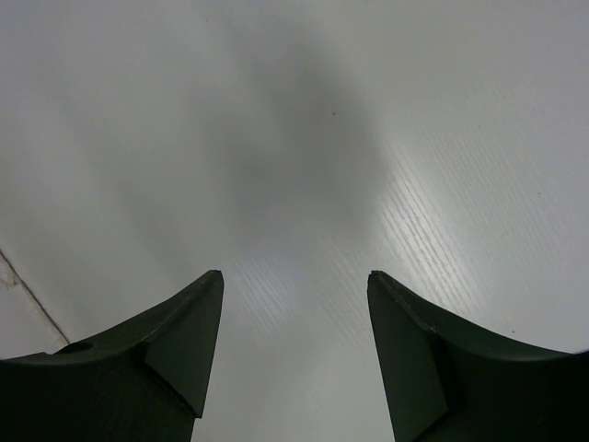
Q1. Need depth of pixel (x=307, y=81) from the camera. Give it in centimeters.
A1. Approximately 26.3 cm.

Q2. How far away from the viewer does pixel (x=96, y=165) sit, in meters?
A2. It's about 0.299 m away.

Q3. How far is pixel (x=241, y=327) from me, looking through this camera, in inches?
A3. About 12.2 in.

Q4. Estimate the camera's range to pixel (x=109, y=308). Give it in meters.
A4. About 0.324 m from the camera.

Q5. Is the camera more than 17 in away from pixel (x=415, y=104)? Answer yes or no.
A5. No.

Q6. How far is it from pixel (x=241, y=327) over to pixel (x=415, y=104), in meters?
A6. Approximately 0.224 m.

